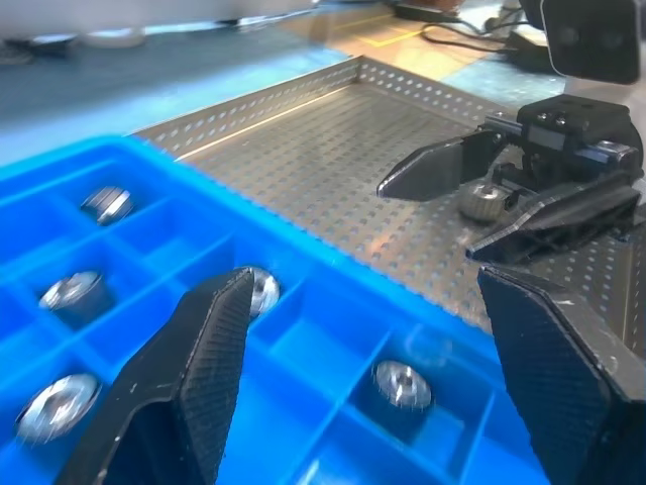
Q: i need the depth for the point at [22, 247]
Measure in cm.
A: Approximately 23.8cm
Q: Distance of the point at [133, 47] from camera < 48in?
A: Yep
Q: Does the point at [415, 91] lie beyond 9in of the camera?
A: Yep
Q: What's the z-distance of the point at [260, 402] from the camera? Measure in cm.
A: Approximately 19.5cm
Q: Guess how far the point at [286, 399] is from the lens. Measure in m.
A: Approximately 0.189m
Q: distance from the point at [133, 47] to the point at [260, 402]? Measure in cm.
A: Approximately 59.3cm
